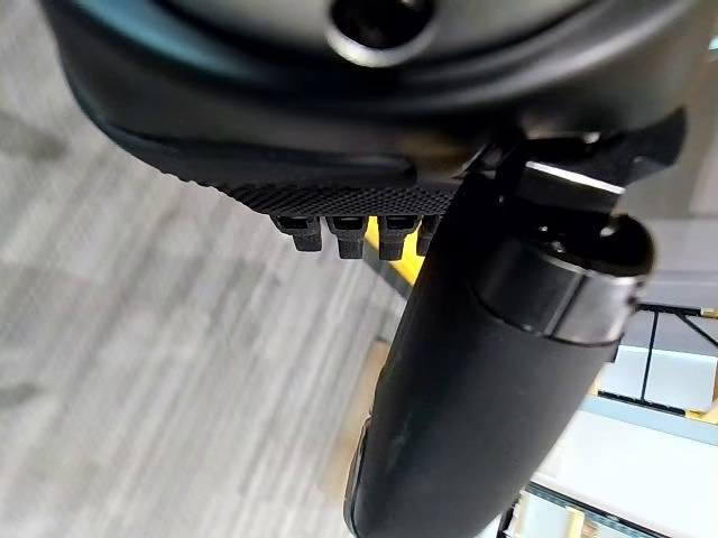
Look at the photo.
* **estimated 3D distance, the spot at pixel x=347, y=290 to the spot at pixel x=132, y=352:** 24 inches.
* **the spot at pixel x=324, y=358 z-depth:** 42 inches.
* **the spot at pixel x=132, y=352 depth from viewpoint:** 25 inches.
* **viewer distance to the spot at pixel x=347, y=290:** 44 inches.
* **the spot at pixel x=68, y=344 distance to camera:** 22 inches.
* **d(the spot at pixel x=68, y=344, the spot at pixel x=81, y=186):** 10 inches.
